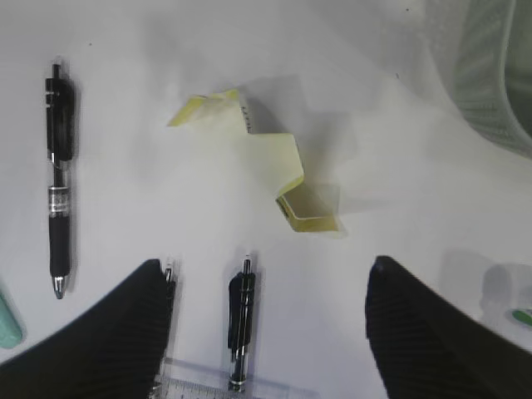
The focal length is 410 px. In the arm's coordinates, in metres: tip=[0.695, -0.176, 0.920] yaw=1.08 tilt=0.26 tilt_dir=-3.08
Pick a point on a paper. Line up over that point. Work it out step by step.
Paper: at (278, 160)
Where the gripper would land: (288, 183)
Gap right in the picture ≈ -0.006 m
Gap up in the picture ≈ 0.014 m
Picture right, in the arm's axes = (cos(yaw), sin(yaw)) = (cos(1.08), sin(1.08)) = (0.471, 0.882)
Picture up, in the arm's axes = (-sin(yaw), cos(yaw)) = (-0.882, 0.471)
Move = gap right × picture right + gap up × picture up = -0.006 × (0.471, 0.882) + 0.014 × (-0.882, 0.471) = (-0.015, 0.001) m
Target = tip + move = (0.695, -0.176) + (-0.015, 0.001) = (0.680, -0.175) m
Length of the move = √((-0.015)² + 0.001²) = 0.015 m
Lined up already (within 0.02 m)? 0.015 < 0.02, so yes
